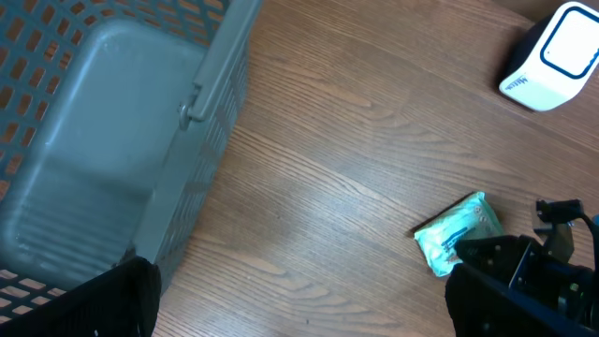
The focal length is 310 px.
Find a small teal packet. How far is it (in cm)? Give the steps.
Location: (469, 221)
Edges: (426, 257), (493, 209)
Span in pixels = √((493 - 426)² + (257 - 209)²) = 82 px
Physical span ≈ 12.4 cm
Distance = focal length × physical span / span in pixels = 310 × 12.4 / 82 = 46.9 cm
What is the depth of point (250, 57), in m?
0.465
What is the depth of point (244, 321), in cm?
42.7
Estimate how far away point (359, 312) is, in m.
0.439
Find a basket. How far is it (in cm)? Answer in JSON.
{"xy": [124, 69], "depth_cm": 44.0}
